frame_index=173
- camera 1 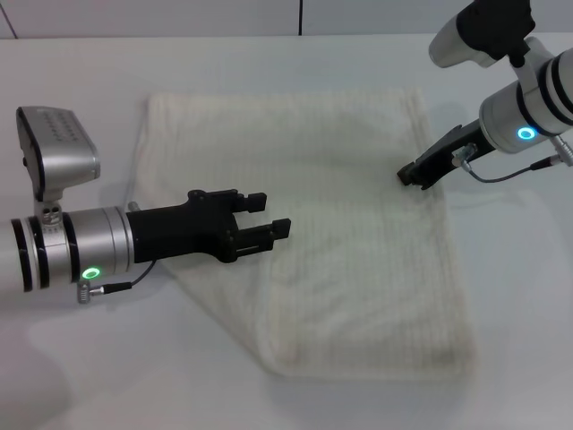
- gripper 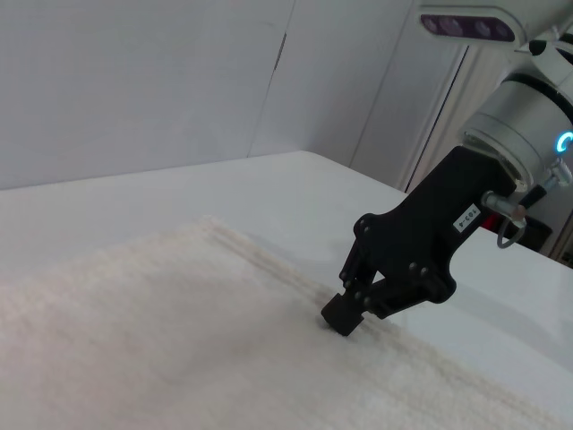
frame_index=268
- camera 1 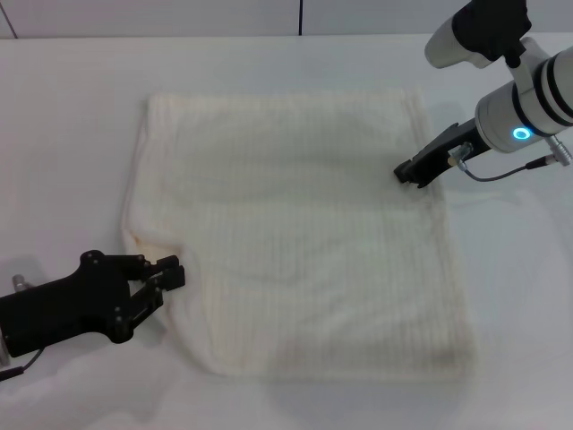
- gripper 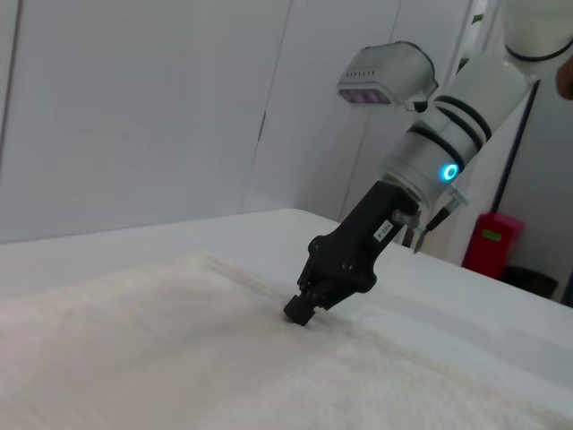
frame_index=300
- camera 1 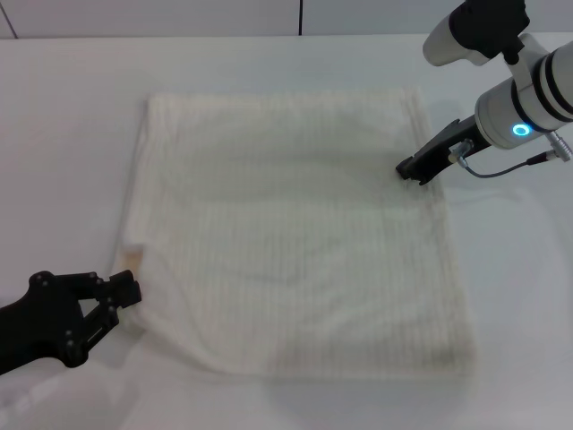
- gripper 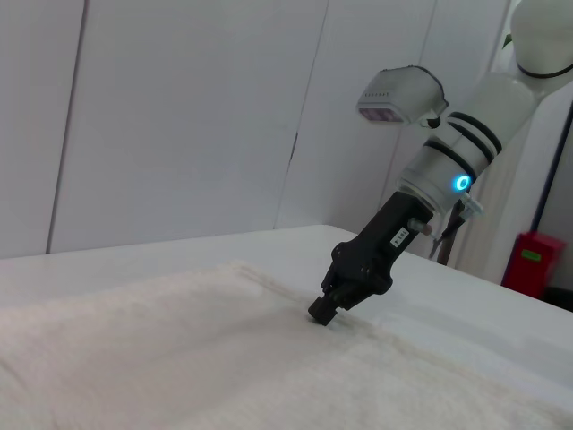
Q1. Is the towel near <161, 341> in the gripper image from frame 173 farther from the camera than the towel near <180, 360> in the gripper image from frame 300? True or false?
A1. false

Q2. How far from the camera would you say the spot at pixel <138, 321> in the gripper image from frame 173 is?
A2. 32.5 centimetres

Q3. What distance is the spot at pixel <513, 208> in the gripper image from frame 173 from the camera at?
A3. 31.2 centimetres

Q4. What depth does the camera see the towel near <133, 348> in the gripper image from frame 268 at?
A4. 38.8 centimetres

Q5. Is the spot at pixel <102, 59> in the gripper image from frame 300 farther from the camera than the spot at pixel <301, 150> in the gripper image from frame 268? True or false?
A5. false

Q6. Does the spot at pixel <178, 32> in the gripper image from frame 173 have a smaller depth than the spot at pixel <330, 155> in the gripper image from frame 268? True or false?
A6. true

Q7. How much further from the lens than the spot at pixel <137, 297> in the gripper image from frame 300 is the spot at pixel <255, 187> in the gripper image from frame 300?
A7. 32.5 centimetres

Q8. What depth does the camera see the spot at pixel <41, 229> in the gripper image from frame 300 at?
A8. 56.8 centimetres

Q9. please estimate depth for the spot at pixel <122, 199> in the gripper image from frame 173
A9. 49.1 centimetres

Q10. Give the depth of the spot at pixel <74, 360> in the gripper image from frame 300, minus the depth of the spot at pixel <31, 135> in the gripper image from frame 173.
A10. -6.3 centimetres

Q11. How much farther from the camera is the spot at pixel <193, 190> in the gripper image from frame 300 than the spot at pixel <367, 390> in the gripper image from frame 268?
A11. 32.8 centimetres

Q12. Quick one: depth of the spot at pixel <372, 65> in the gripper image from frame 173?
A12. 94.8 centimetres

